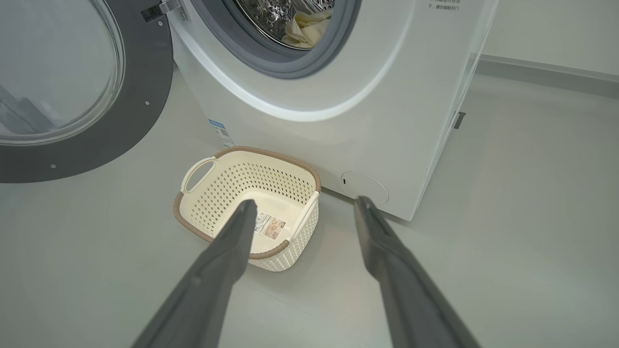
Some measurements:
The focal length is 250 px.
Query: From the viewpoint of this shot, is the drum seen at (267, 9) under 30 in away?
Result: yes
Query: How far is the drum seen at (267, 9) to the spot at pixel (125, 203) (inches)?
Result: 25.8 in
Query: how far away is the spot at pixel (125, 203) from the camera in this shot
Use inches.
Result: 27.7 in
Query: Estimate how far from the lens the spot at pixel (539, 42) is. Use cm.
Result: 65.3 cm
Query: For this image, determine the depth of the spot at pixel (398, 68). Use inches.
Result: 11.3 in
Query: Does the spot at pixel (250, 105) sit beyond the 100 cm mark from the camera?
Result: no
